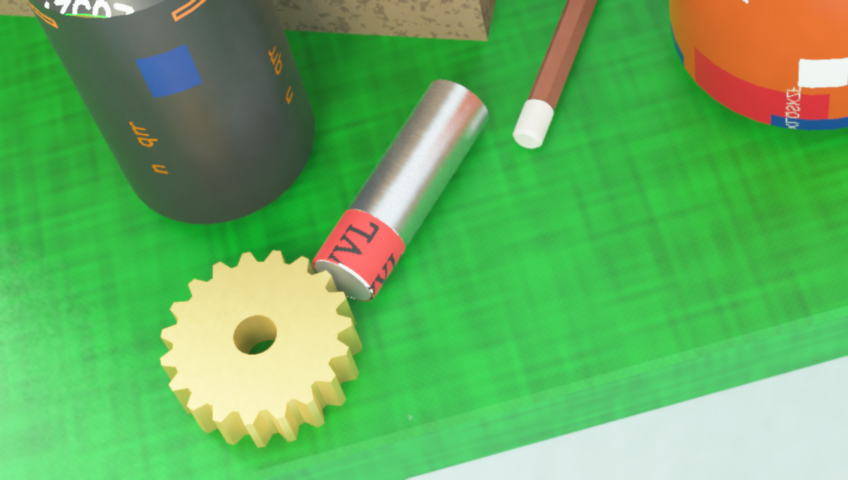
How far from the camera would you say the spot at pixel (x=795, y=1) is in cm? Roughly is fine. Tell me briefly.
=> Its depth is about 46 cm.
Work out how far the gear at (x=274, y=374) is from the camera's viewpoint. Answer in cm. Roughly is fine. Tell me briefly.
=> The gear at (x=274, y=374) sits about 48 cm away.
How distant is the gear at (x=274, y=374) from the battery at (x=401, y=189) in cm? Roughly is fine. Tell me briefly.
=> 7 cm
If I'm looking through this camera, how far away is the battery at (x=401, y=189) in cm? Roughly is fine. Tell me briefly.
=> Close to 50 cm.
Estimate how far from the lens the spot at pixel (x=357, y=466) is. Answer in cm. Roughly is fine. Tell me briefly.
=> 49 cm.
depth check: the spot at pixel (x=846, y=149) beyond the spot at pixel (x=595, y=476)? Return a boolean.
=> false
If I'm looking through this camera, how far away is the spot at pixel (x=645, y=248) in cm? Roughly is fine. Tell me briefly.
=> The depth is 50 cm.
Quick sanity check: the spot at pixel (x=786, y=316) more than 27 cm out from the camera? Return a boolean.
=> true
